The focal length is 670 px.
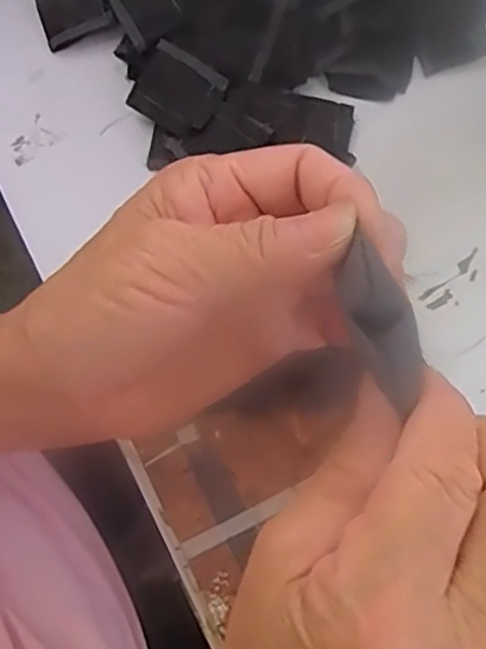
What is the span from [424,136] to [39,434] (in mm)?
341

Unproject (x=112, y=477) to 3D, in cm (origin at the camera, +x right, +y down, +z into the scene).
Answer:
(-8.1, 9.4, 41.7)

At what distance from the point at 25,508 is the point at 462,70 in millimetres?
403

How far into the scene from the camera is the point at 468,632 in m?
0.137

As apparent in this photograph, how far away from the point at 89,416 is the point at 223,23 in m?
0.313

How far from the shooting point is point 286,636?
14.7 centimetres

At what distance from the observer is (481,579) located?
0.465 feet

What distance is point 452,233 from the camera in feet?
1.435

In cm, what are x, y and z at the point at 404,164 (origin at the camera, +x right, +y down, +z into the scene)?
(10.8, -10.7, 44.7)

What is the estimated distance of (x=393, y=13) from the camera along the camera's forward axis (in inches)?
17.58

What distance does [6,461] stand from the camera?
0.404 m

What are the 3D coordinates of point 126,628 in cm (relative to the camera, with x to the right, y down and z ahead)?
(-7.1, 18.3, 40.7)

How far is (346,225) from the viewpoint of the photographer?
0.568 feet

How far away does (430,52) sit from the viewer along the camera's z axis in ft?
1.503

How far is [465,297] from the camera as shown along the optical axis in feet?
1.404
